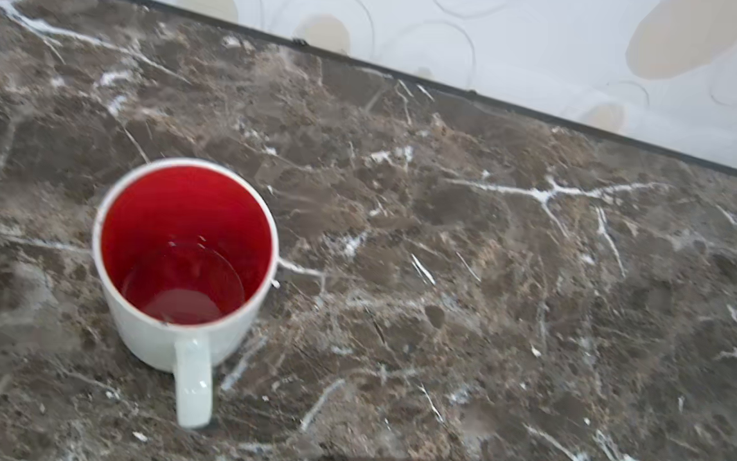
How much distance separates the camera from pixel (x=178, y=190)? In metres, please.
about 0.217 meters
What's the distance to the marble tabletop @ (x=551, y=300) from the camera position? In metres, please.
about 0.383 meters
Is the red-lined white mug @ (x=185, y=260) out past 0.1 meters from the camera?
yes
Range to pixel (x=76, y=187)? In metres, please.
about 0.261 meters
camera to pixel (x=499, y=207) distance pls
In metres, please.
about 0.413 meters
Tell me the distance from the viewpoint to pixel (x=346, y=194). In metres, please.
about 0.350 meters
